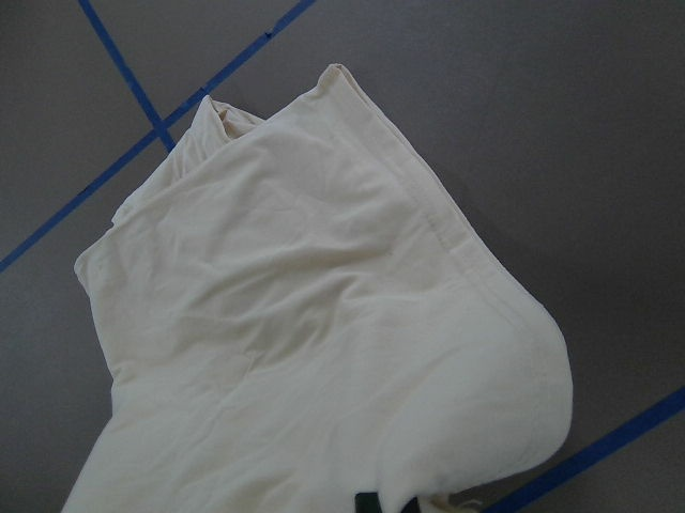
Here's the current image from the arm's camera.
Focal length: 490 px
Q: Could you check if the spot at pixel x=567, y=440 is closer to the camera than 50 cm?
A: yes
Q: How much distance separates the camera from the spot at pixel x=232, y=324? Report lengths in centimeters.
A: Roughly 36.9 cm.
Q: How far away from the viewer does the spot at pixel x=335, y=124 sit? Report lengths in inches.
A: It's 15.1 in away.
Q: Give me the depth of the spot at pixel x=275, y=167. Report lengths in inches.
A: Depth: 15.2 in.
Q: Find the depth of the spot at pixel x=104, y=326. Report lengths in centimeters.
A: It's 41.4 cm away.
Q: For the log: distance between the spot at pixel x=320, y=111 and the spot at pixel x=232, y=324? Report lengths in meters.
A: My estimate is 0.179 m.
